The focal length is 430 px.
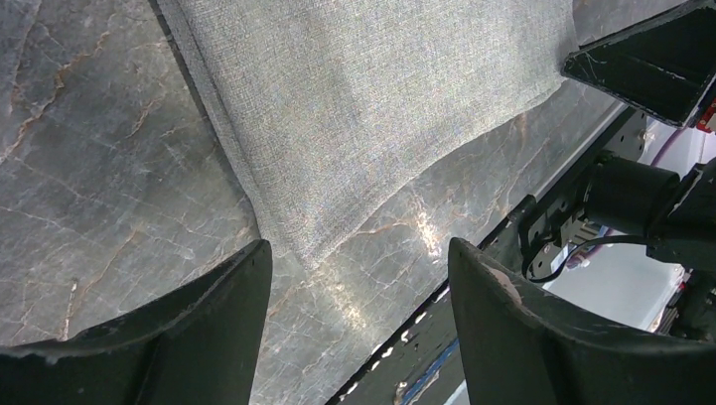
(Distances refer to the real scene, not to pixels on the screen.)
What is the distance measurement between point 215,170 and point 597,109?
33.5 cm

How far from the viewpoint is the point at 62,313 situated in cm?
16.0

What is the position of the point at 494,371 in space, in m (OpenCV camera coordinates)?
(0.031, 0.038, 0.097)

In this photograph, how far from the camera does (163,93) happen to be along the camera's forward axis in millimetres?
155

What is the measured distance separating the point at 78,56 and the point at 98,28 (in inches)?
0.43

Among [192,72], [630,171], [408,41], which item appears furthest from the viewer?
[630,171]

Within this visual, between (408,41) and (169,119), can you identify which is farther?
(408,41)

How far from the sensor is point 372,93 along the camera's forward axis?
0.685 ft

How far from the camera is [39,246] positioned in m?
0.15

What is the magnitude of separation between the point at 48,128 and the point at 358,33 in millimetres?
126

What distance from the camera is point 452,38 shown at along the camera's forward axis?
0.748ft

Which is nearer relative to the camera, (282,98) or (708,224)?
(282,98)

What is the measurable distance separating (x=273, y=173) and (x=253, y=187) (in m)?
0.01

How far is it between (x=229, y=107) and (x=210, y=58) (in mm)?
20

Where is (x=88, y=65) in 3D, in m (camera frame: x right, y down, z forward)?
(-0.087, -0.045, 0.138)

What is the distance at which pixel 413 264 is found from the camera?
0.925 feet

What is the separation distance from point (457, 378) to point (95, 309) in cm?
29.8

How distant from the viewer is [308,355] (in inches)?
9.88

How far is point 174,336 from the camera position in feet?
0.24

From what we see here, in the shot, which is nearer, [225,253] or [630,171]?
[225,253]

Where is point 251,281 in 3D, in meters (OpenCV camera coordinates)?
(-0.030, 0.022, 0.122)

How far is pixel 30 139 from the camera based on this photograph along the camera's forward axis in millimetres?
136

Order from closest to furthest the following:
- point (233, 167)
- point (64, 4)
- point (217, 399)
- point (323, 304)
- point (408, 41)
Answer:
1. point (217, 399)
2. point (64, 4)
3. point (233, 167)
4. point (408, 41)
5. point (323, 304)
